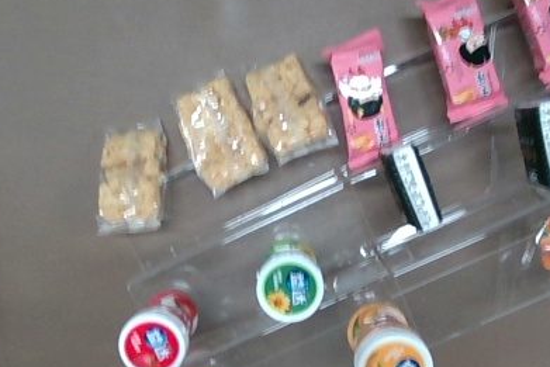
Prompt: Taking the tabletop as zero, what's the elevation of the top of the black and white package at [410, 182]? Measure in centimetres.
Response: 14.1

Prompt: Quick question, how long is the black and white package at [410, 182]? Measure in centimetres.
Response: 7.5

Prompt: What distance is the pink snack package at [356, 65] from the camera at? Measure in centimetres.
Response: 51.5

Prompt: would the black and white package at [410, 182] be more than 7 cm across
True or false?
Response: False.

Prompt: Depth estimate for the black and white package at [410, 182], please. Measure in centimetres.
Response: 45.5

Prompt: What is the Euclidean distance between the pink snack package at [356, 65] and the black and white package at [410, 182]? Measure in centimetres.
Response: 13.6

